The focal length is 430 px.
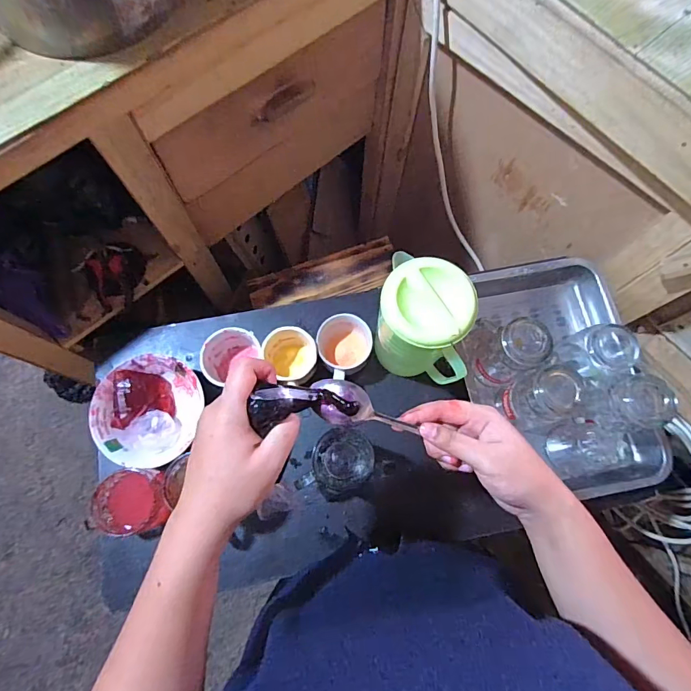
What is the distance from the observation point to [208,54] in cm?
49.3

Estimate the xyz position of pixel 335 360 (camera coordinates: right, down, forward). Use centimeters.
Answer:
(-1.5, 2.3, 64.9)

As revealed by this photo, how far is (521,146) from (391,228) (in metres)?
0.444

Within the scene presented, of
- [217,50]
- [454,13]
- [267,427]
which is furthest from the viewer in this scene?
[454,13]

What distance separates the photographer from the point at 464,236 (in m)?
0.907

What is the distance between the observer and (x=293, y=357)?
65.4cm

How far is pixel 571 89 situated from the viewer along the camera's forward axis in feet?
1.733

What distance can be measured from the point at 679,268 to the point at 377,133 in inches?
23.52

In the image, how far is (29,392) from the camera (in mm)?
1367

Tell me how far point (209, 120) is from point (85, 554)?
4.347 ft

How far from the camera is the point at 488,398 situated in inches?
25.58

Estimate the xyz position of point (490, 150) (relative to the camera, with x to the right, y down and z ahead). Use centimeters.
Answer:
(24.6, -33.0, 72.5)

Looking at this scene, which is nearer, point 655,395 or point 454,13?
point 655,395

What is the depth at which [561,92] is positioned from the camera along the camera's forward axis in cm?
54.4

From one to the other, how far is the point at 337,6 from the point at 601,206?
473mm

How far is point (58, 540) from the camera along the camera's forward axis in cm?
125.8

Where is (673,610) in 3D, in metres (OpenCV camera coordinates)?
(0.884, 0.713, 1.151)

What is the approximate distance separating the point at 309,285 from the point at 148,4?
468 mm

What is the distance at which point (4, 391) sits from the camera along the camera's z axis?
136.0 centimetres

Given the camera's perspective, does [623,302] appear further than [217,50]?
Yes

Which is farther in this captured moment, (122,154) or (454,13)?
(454,13)

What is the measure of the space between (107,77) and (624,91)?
1.857 feet

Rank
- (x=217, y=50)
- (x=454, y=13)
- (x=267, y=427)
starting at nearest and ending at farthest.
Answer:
(x=267, y=427), (x=217, y=50), (x=454, y=13)
